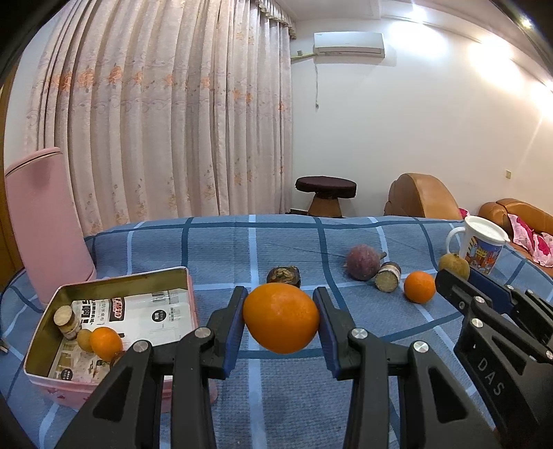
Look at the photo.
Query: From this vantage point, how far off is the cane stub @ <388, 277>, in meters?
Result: The cane stub @ <388, 277> sits about 0.252 meters away.
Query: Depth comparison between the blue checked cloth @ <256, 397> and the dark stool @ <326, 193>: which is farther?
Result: That's the dark stool.
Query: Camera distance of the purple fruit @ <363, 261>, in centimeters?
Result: Roughly 26.4 centimeters from the viewpoint.
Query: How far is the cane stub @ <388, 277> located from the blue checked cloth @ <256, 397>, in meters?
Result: 0.215 meters or so.
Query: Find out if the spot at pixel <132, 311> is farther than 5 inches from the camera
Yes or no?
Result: yes
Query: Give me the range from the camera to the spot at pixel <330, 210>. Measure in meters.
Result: Roughly 2.048 meters.
